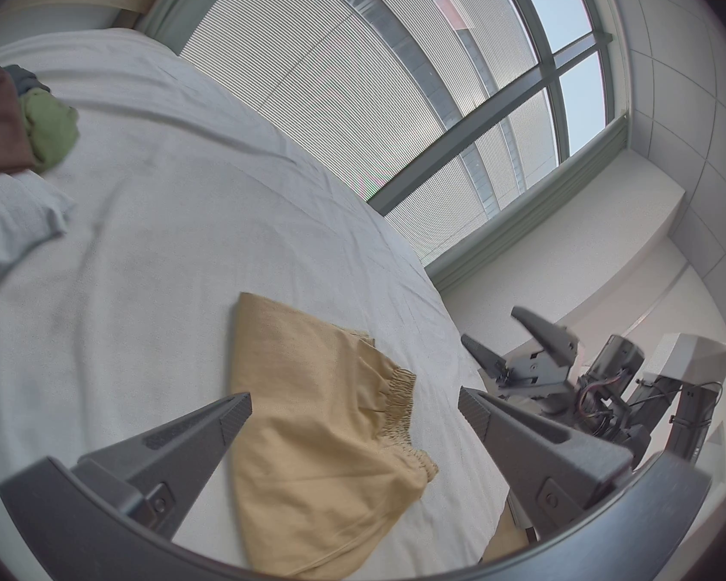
**Depth reading at the spot at pixel <341, 246>?**
527 millimeters.

**Depth reading at the spot at pixel <211, 153>?**
309 millimeters.

**Depth reading at the spot at pixel <232, 308>?**
211 millimeters.

